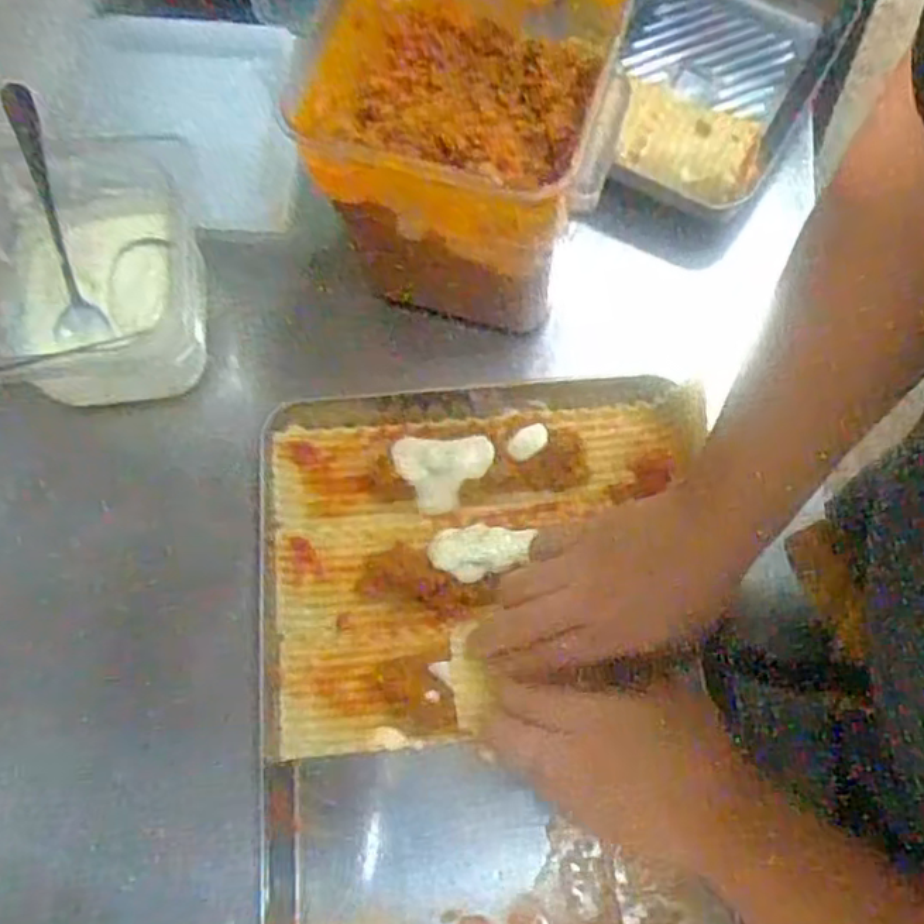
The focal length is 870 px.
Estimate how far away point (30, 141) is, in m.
0.578
